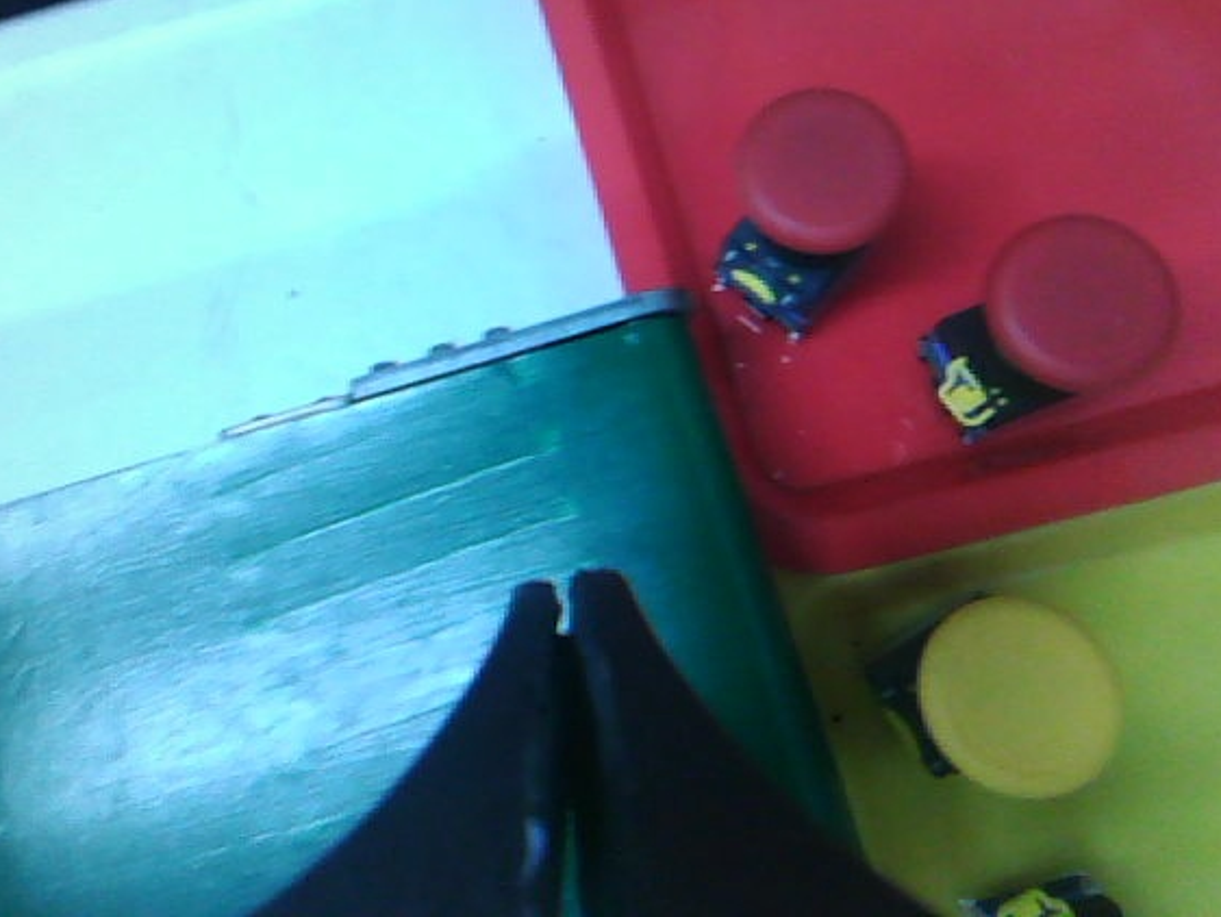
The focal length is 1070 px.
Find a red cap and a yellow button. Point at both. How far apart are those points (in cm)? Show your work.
Red cap: pixel (1083, 292), depth ~ 22.3 cm
Yellow button: pixel (1015, 687), depth ~ 20.9 cm
Gap across the image ~ 8.0 cm
Depth gap = 22.3 - 20.9 = 1.4 cm
Straight-line distance = sqrt(gap across the image**2 + depth gap**2) = sqrt(8.0**2 + 1.4**2) = 8.1 cm
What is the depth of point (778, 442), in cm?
29.7
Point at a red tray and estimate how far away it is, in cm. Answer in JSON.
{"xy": [1054, 31], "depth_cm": 31.5}
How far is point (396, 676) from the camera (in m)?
0.229
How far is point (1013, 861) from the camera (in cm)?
27.1
